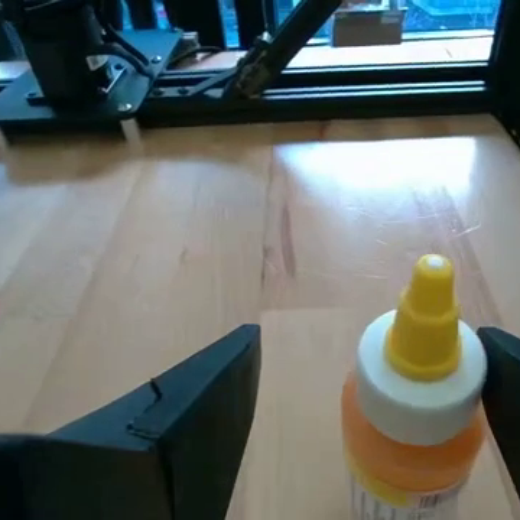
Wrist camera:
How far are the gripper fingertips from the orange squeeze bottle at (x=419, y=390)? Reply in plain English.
Around 0.021 m to the orange squeeze bottle at (x=419, y=390).
